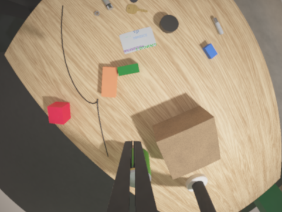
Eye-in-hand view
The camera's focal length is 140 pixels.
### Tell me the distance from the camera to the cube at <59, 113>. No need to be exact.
Around 34 centimetres

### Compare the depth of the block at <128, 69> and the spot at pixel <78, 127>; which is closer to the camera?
The block at <128, 69>

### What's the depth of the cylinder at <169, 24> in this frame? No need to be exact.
Around 31 centimetres

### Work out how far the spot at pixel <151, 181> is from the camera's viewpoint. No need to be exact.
Around 48 centimetres

